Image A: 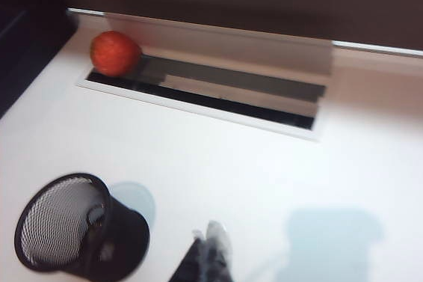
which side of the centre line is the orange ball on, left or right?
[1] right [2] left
[2]
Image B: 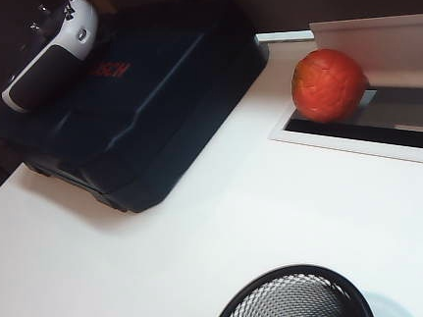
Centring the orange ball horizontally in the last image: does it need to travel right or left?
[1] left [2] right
[1]
